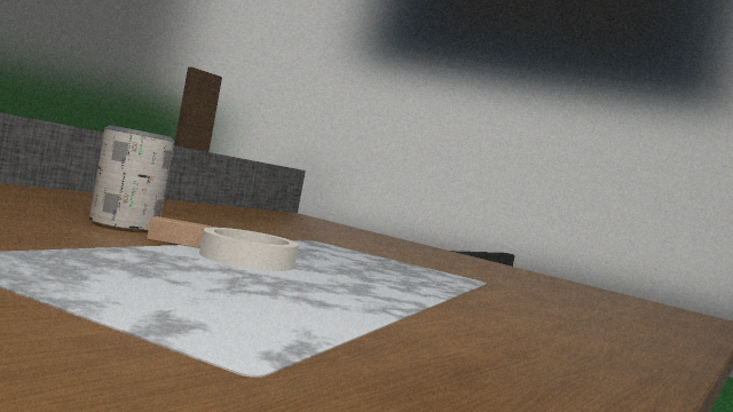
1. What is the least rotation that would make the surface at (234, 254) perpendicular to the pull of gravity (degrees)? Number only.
90
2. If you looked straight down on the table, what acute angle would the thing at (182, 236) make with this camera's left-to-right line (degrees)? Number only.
6
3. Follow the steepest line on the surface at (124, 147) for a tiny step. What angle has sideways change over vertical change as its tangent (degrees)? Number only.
0
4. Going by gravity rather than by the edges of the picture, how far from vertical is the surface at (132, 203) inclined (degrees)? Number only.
0
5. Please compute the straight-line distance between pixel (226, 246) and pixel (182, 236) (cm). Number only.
8
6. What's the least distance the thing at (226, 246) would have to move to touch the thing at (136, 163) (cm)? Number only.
9
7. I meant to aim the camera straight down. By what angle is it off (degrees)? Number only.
88
